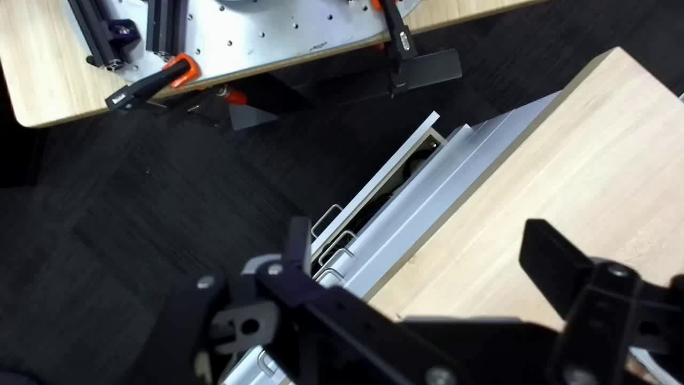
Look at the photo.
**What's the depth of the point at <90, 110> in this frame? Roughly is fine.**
I'd estimate 49 cm.

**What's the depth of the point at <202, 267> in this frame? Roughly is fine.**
I'd estimate 127 cm.

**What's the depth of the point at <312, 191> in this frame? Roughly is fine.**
I'd estimate 120 cm.

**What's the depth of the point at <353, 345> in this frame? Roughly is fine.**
I'd estimate 8 cm.

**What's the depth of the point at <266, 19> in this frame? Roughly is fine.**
I'd estimate 45 cm.

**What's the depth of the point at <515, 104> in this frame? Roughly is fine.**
I'd estimate 112 cm.

